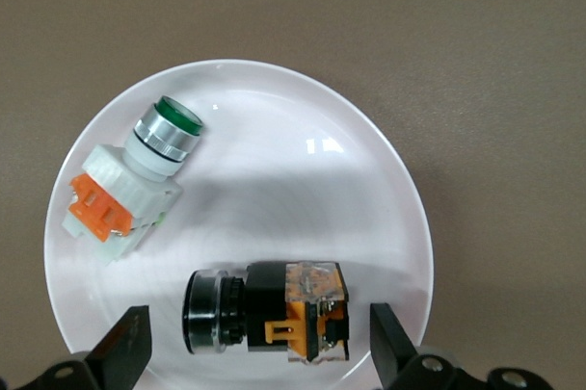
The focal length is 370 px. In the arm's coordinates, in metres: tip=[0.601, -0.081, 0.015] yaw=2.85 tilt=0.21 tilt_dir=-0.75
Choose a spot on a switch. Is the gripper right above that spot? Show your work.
Switch: pixel (263, 321)
Going straight down, the gripper lands at: (260, 311)
Gap right in the picture: about 0.005 m
Gap up in the picture: about 0.003 m
Picture right, in the arm's axes = (cos(yaw), sin(yaw)) = (cos(2.85), sin(2.85)) = (-0.958, 0.287)
Picture up, in the arm's axes = (-sin(yaw), cos(yaw)) = (-0.287, -0.958)
Move = gap right * picture right + gap up * picture up = 0.005 * (-0.958, 0.287) + 0.003 * (-0.287, -0.958) = (-0.006, -0.001) m
Target = tip + move = (0.601, -0.081) + (-0.006, -0.001) = (0.595, -0.082) m
Length of the move = sqrt((-0.006)^2 + (-0.001)^2) = 0.006 m
Lined up (within 0.02 m)? 0.006 < 0.02, so yes
